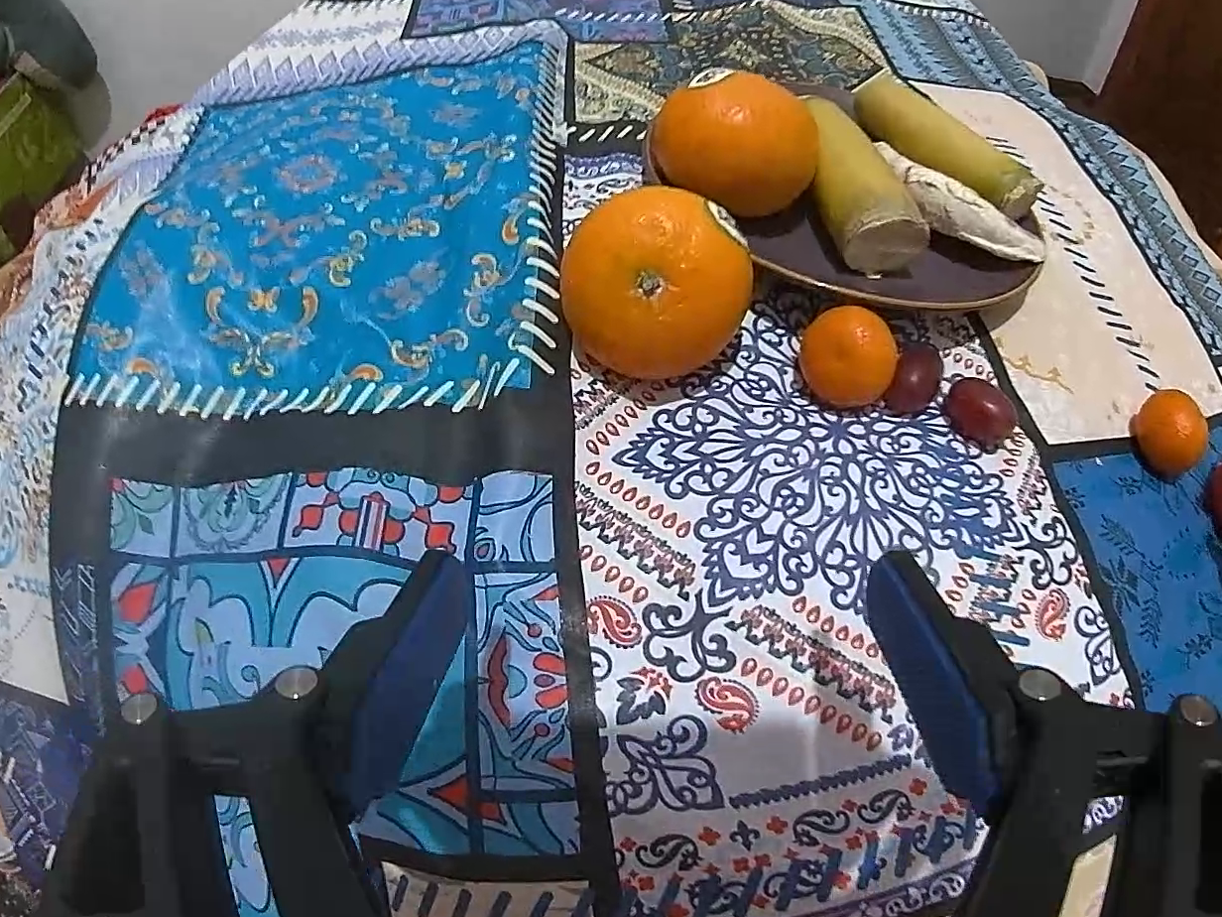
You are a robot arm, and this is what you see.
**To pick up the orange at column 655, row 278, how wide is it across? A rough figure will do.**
Best guess: 6 cm.

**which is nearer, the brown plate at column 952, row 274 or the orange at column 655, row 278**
The orange is nearer.

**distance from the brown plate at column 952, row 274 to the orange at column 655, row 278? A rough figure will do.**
Roughly 14 cm in a straight line.

